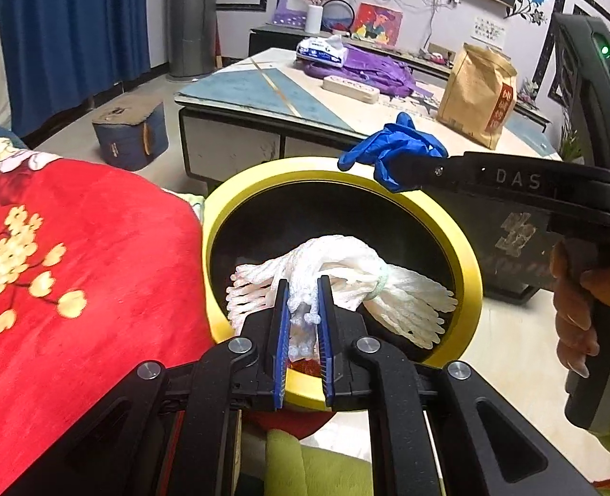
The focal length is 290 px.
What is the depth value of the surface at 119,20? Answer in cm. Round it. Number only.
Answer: 119
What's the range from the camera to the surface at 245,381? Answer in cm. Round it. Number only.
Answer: 7
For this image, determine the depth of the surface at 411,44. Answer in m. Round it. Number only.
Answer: 1.54
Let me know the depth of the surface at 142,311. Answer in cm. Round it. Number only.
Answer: 13
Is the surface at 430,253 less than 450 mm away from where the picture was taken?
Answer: Yes.
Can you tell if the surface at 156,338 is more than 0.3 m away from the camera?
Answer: No.
